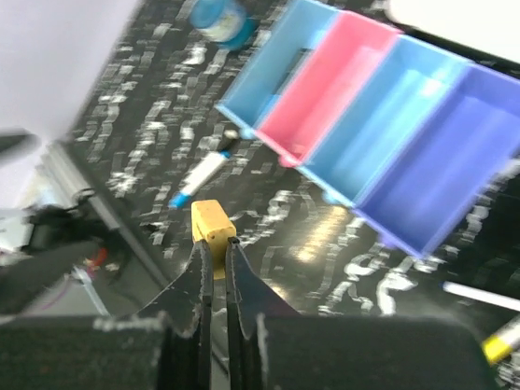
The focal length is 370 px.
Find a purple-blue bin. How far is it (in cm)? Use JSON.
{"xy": [467, 140], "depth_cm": 37.2}
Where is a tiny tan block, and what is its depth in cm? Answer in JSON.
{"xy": [214, 227], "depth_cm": 14.6}
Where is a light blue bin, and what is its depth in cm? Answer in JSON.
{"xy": [307, 19], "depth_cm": 46.9}
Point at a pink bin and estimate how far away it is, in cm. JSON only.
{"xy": [358, 42], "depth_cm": 44.5}
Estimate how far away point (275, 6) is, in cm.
54.9
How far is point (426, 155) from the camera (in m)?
0.391
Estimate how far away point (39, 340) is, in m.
0.033
